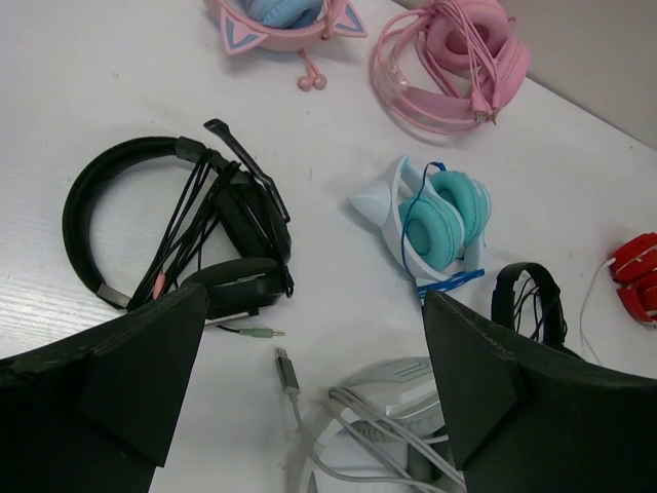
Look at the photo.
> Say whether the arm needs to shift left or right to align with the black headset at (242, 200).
Left
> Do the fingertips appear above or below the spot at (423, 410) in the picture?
Above
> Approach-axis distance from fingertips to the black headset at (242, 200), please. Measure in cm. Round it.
16 cm
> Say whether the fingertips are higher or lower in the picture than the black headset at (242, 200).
Lower
